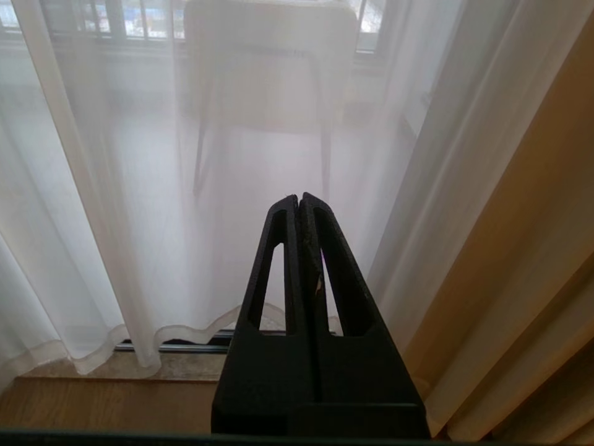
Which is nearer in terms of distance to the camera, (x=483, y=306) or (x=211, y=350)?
(x=483, y=306)

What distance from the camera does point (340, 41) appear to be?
1.920ft

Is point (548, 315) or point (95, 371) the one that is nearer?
point (548, 315)

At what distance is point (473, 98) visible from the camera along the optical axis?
0.568 m

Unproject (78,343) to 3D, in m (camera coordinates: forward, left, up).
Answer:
(0.968, 0.557, -0.308)

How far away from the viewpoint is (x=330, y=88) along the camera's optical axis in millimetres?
636

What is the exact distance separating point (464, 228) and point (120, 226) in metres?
0.582

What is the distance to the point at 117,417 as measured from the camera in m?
0.954

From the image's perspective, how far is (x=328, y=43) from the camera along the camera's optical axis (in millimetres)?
586

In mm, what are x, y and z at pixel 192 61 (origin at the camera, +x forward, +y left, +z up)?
(560, 151, 232)

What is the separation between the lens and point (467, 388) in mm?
843

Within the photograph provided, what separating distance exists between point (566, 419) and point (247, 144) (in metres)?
0.794

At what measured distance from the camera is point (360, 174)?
76.6 centimetres

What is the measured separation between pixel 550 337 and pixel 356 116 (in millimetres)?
496

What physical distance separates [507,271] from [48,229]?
0.857 meters

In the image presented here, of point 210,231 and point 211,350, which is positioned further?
point 211,350

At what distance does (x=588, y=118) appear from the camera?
1.760 ft

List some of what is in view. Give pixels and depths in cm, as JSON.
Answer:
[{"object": "curtains", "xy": [54, 185], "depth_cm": 68.8}, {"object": "chair", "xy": [265, 68], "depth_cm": 59.5}]
